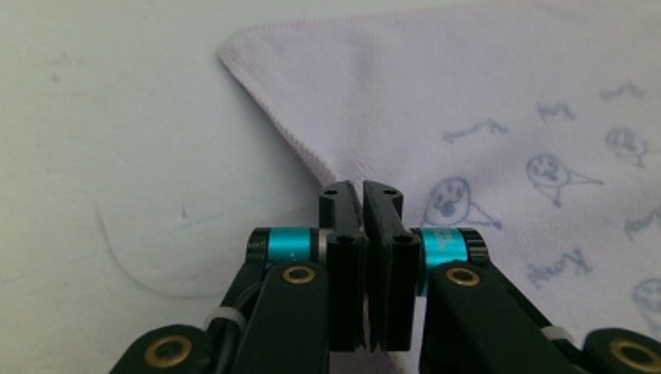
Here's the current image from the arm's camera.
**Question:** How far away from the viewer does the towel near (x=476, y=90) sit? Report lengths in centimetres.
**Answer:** 18.1 centimetres or so.

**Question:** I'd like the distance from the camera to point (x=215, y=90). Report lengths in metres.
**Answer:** Somewhere near 0.146 metres.

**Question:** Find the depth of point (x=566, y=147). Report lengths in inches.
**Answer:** 6.8 inches, roughly.

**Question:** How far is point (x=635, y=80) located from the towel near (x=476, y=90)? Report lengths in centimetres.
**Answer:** Close to 10.8 centimetres.

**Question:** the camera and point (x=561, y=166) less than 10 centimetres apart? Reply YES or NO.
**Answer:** NO

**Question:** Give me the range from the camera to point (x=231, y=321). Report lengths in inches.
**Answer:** Close to 2.5 inches.

